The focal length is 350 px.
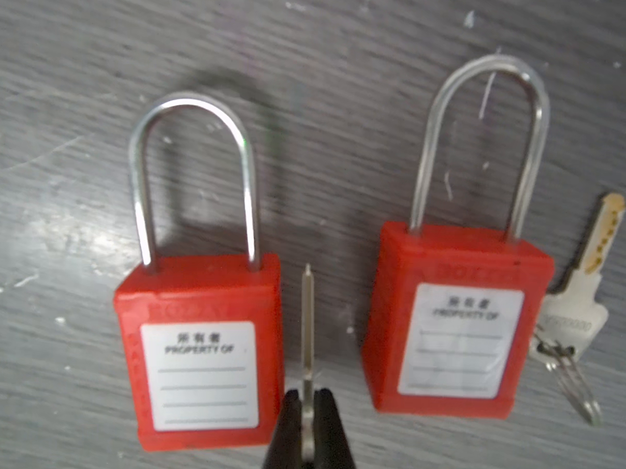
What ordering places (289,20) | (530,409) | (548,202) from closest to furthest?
(289,20) < (548,202) < (530,409)

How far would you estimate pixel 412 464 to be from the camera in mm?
132

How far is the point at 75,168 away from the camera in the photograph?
0.090m

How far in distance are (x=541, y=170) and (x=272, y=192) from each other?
0.250 feet

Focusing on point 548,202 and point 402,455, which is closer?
point 548,202

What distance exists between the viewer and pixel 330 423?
0.083 meters

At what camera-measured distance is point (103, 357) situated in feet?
0.361

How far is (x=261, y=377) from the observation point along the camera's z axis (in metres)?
0.093

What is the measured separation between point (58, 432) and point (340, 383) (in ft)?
0.308

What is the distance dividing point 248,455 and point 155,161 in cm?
9.8

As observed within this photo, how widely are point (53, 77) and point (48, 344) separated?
7.4 cm

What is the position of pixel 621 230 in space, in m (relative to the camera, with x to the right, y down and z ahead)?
(0.092, -0.001, 0.106)

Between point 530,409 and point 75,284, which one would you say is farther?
point 530,409

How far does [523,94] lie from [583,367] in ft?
0.295

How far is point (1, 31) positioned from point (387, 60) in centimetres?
9.3

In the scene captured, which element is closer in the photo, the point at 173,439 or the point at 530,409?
the point at 173,439

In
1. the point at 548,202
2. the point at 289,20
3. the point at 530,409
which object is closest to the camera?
the point at 289,20

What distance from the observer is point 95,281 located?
10.1 cm

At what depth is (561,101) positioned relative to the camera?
0.092 meters

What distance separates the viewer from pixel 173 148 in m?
0.090

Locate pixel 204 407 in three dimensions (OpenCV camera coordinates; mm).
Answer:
(-29, 42, 95)

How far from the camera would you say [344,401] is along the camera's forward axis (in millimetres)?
121

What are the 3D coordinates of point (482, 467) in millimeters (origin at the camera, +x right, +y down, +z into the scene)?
(62, 79, 135)
